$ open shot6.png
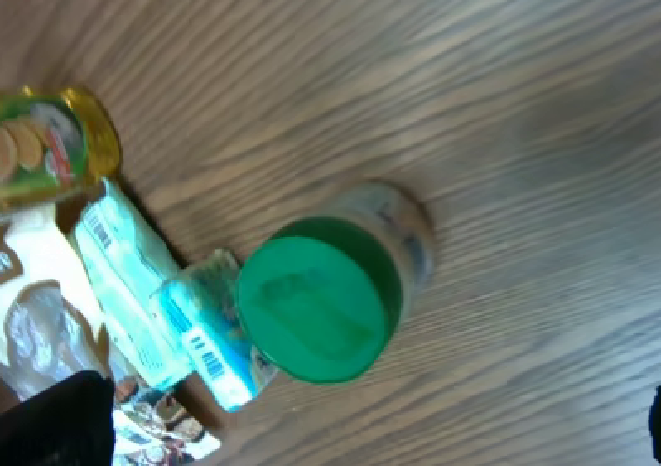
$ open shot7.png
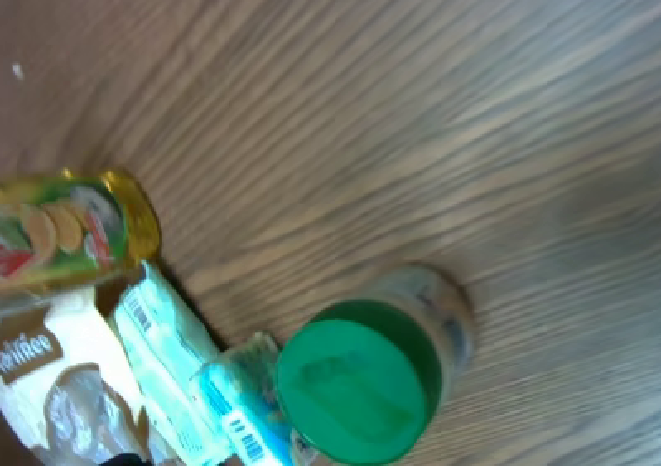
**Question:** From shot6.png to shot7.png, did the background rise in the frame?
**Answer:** no

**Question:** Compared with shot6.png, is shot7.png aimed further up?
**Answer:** yes

